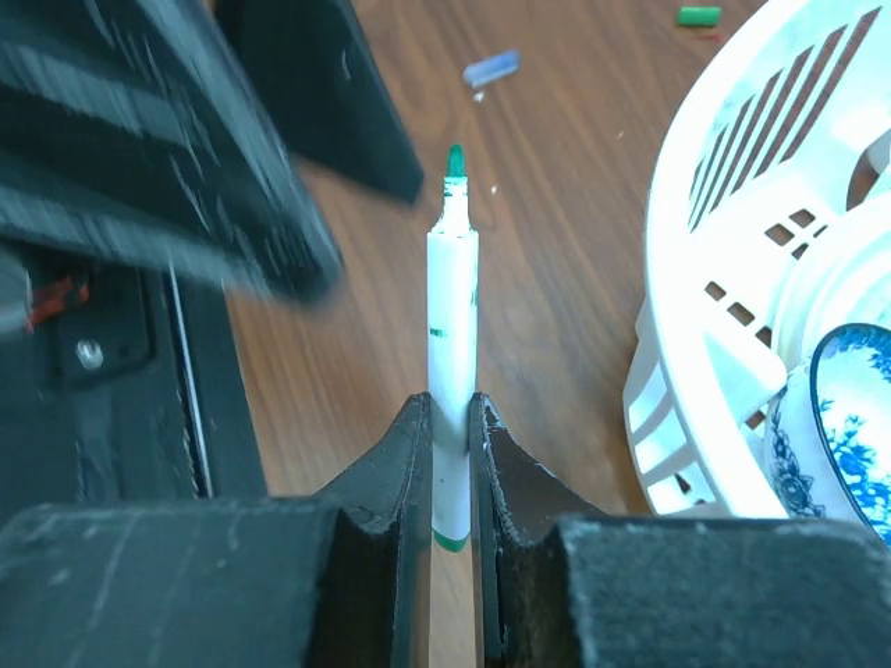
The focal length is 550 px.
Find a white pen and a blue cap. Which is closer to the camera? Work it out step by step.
White pen: pixel (450, 320), depth: about 13.2 cm
Blue cap: pixel (490, 68), depth: about 42.1 cm
Compare the depths: 13.2 < 42.1
Closer: white pen
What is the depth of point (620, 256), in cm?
35.5
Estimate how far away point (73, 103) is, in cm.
8.7
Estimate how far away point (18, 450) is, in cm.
31.5
